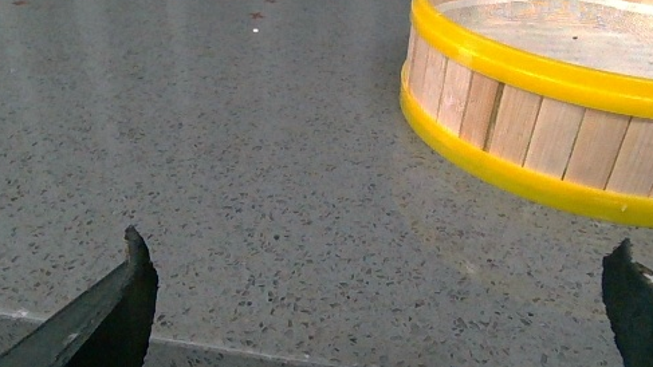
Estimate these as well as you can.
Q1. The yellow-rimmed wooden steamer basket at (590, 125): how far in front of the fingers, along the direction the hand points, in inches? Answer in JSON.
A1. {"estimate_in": 4.8}

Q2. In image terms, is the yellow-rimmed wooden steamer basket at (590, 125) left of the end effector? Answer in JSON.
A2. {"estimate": false}

